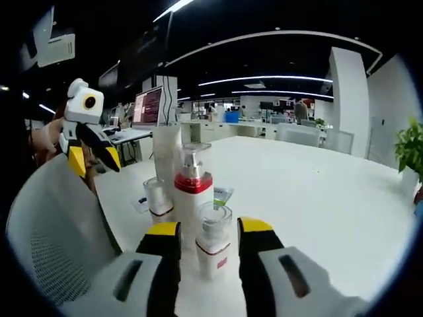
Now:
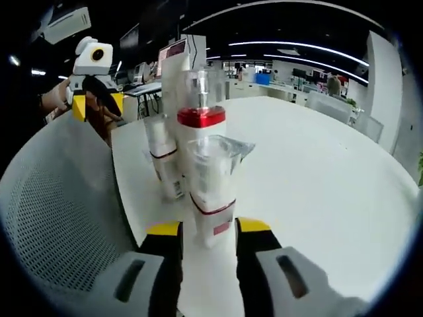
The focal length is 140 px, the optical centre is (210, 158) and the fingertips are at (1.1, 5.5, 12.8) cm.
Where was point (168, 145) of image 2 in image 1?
[166, 205]
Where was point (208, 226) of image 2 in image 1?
[212, 263]
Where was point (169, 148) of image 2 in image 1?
[167, 207]
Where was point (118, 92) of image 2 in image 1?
[111, 146]
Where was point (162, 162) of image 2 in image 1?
[162, 218]
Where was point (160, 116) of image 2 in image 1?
[157, 180]
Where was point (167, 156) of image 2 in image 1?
[166, 213]
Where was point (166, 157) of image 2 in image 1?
[165, 215]
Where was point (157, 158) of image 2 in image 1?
[158, 216]
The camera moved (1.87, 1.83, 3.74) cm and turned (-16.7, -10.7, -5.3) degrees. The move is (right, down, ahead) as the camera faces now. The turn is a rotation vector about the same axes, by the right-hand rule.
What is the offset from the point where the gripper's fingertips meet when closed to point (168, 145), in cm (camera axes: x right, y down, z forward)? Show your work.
In image 1: (166, 205)
Lens distortion: too large to triangulate
Estimated depth ≈ 13.8 cm
Right of the camera ≈ -4.3 cm
Down from the camera ≈ -1.3 cm
From the fingertips = (right, down, depth) − fingertips = (-4.3, -1.3, 13.8) − (1.1, 5.5, 12.8) = (-5.4, -6.8, 1.0) cm
Between the fingers? no
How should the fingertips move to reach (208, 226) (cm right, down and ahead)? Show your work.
In image 1: (212, 263)
Lens distortion: too large to triangulate
Estimated depth ≈ 10.7 cm
Right of the camera ≈ -0.1 cm
Down from the camera ≈ 5.7 cm
From the fingertips = (right, down, depth) − fingertips = (-0.1, 5.7, 10.7) − (1.1, 5.5, 12.8) = (-1.2, 0.2, -2.1) cm
Between the fingers? yes
